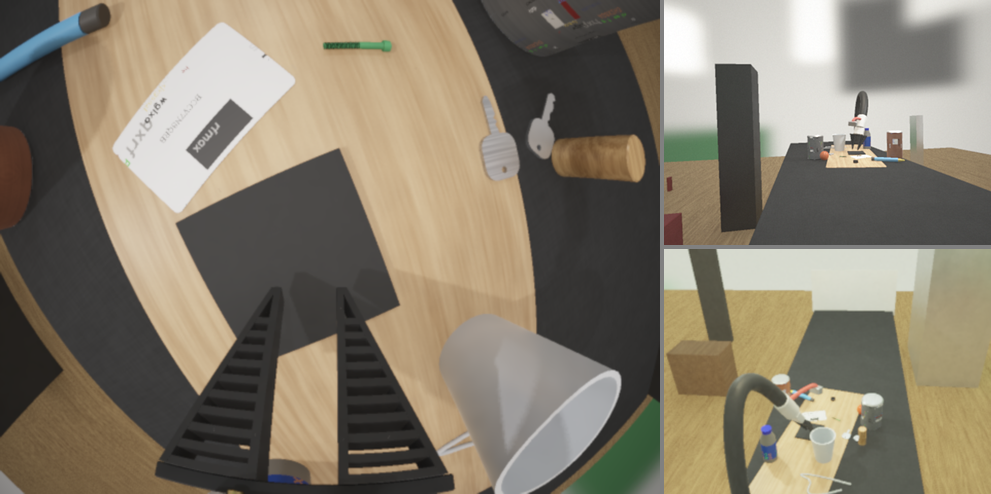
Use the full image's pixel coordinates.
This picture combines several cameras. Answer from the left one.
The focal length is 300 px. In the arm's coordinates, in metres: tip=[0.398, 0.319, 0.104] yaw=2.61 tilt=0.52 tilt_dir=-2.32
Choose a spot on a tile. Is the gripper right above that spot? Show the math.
Tile: pixel (291, 251)
Going straight down, the gripper lands at: (308, 284)
Error right in the picture ≈ -0.007 m
Error up in the picture ≈ 0.018 m
Picture right, in the arm's axes = (cos(yaw), sin(yaw)) = (cos(2.61), sin(2.61)) = (-0.862, 0.507)
Picture up, in the arm's axes = (-sin(yaw), cos(yaw)) = (-0.507, -0.862)
Move = error right * picture right + error up * picture up = -0.007 * (-0.862, 0.507) + 0.018 * (-0.507, -0.862) = (-0.003, -0.019) m
New position = tip + move = (0.398, 0.319) + (-0.003, -0.019) = (0.395, 0.300) m
Length of the move = sqrt((-0.003)^2 + (-0.019)^2) = 0.019 m
Lined up (within 0.02 m)? 0.019 < 0.02, so yes
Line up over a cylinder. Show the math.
Cylinder: pixel (600, 157)
Going straight down, the gripper lands at: (308, 284)
Error right in the picture ≈ 0.154 m
Error up in the picture ≈ 0.071 m
Picture right, in the arm's axes = (cos(yaw), sin(yaw)) = (cos(2.61), sin(2.61)) = (-0.862, 0.507)
Picture up, in the arm's axes = (-sin(yaw), cos(yaw)) = (-0.507, -0.862)
Move = error right * picture right + error up * picture up = 0.154 * (-0.862, 0.507) + 0.071 * (-0.507, -0.862) = (-0.169, 0.017) m
New position = tip + move = (0.398, 0.319) + (-0.169, 0.017) = (0.229, 0.336) m
Length of the move = sqrt((-0.169)^2 + 0.017^2) = 0.170 m
Lined up before the move (within 0.02 m)? 0.170 >= 0.02, so no
